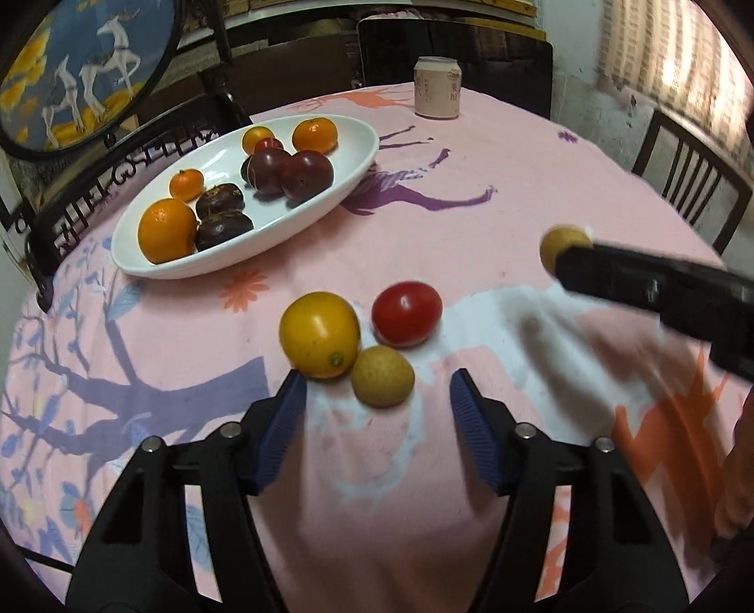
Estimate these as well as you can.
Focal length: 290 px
Query: need width of the red tomato @ (406, 311)
Give it in centimeters.
Result: I'd say 3.2 cm.
Query: Tell me the distance from the camera to the red tomato @ (406, 311). Give it in centimeters.
Result: Around 12.4 cm.
